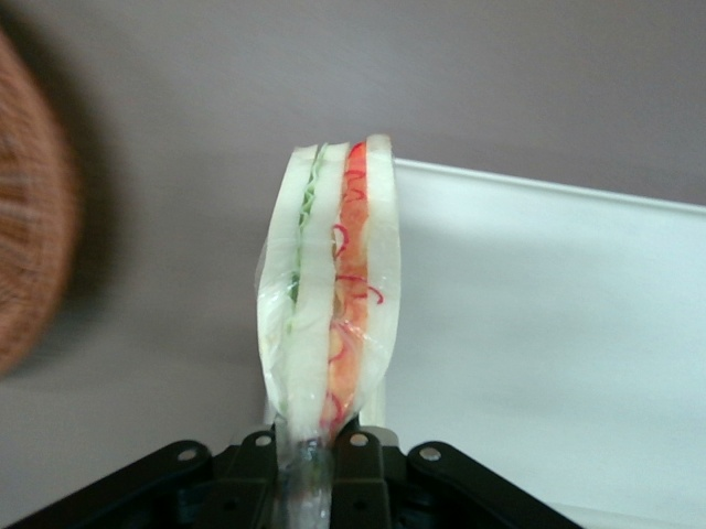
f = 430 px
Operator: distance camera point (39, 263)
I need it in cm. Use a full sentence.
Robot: The z-distance from the camera to point (39, 263) is 24.8 centimetres.
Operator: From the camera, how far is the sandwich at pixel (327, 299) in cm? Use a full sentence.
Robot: As far as I can tell, the sandwich at pixel (327, 299) is 14.5 centimetres from the camera.
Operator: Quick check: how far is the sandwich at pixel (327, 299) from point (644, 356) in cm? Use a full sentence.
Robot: The vector from the sandwich at pixel (327, 299) to point (644, 356) has a length of 27.7 centimetres.
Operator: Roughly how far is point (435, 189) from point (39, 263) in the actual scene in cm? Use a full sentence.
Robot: The estimated distance from point (39, 263) to point (435, 189) is 24.5 centimetres.
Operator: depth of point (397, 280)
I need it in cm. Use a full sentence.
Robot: The photo places point (397, 280) at a depth of 15.3 centimetres.
